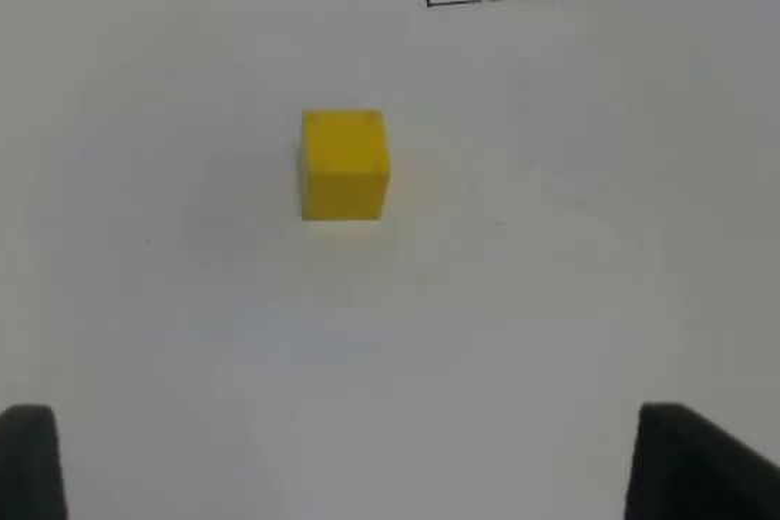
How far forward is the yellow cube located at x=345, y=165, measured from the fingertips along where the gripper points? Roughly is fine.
29 centimetres
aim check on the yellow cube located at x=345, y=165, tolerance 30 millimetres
Nope
